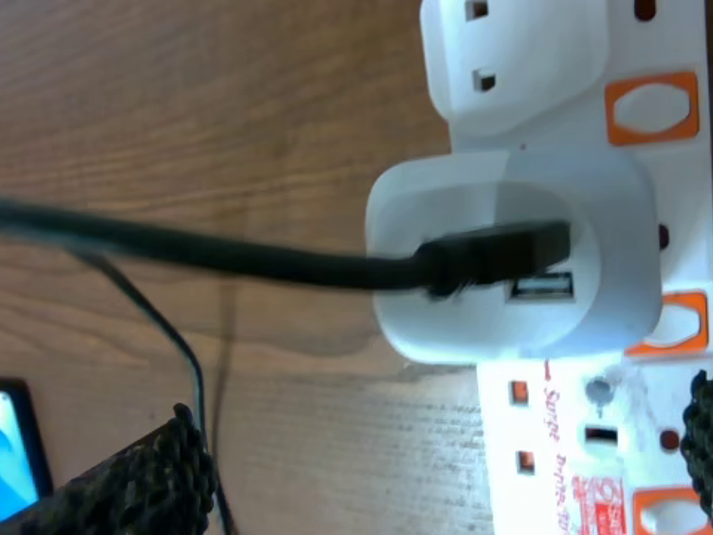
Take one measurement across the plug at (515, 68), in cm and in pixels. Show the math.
Physical span: about 4.6 cm
Edge pixels: (427, 68), (603, 68)
Apparent span = 603 - 427 = 176 px
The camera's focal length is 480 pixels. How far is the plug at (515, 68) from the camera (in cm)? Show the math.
Depth = focal length * physical span / apparent span = 480 * 4.6 / 176 = 12.5 cm
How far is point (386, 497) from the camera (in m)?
0.204
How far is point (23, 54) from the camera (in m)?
0.256
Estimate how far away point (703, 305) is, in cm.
12.2
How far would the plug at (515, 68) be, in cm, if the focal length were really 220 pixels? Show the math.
Depth = focal length * physical span / apparent span = 220 * 4.6 / 176 = 5.7 cm
